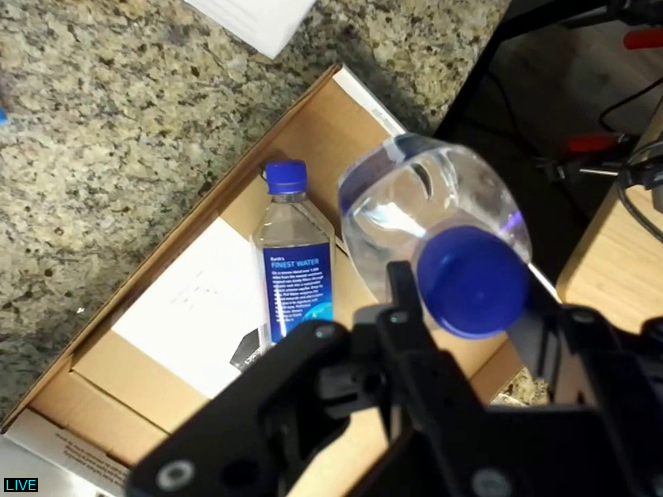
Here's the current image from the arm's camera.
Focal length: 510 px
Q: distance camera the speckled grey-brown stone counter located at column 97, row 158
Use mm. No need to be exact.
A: 427mm
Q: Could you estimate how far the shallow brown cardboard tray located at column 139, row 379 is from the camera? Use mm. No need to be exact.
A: 452mm
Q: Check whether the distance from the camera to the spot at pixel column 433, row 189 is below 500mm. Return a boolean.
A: True
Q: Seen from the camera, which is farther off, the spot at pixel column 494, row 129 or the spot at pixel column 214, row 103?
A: The spot at pixel column 494, row 129
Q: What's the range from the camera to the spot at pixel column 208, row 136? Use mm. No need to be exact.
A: 434mm
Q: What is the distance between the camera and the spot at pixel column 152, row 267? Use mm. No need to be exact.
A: 436mm
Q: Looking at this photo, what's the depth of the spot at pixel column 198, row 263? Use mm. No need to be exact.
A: 430mm
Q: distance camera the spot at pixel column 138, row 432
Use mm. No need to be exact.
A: 488mm
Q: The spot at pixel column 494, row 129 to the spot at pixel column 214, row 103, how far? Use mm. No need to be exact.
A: 1091mm
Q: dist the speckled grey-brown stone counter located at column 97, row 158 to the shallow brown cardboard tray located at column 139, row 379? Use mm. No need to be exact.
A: 189mm
